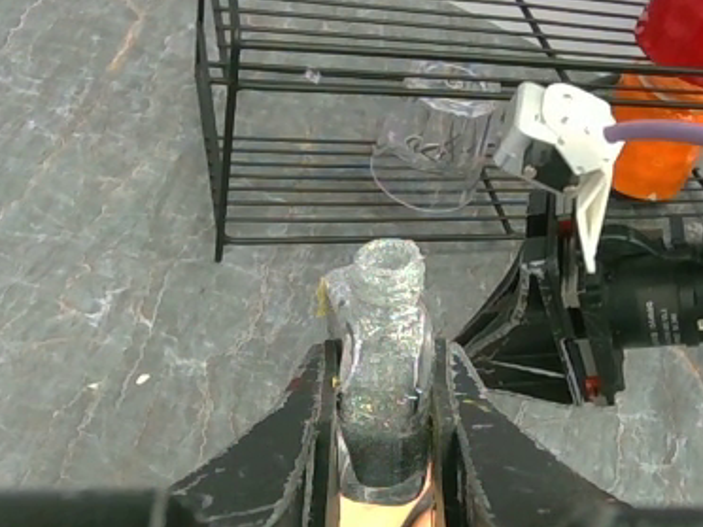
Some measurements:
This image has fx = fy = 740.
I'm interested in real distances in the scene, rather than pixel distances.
dist pixel (605, 312) to pixel (244, 159): 32 cm.
pixel (27, 108) range from camera: 56 cm.
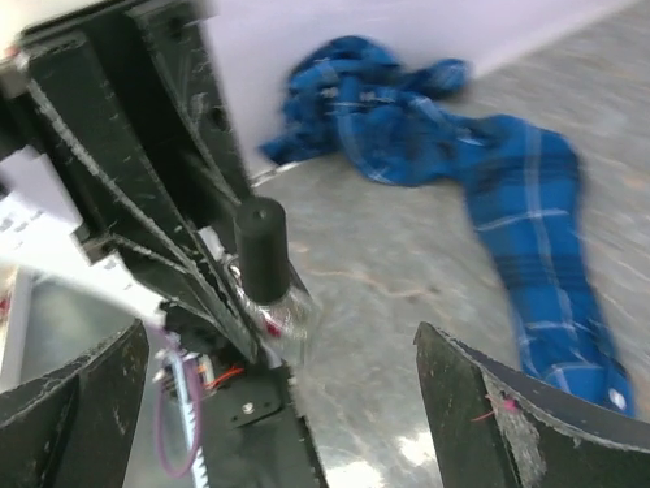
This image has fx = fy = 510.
dist pixel (406, 207) to pixel (648, 266): 27 cm.
pixel (406, 207) range from camera: 66 cm.
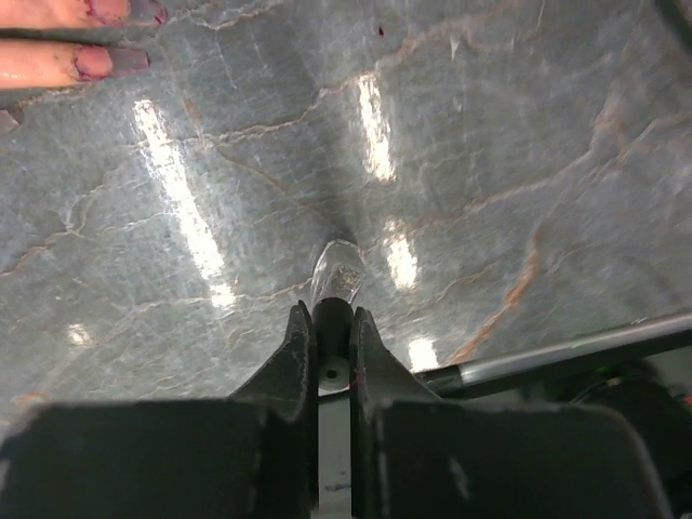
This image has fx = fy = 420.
dist pixel (118, 174) to pixel (452, 85): 14 cm.
pixel (495, 400) range from camera: 22 cm.
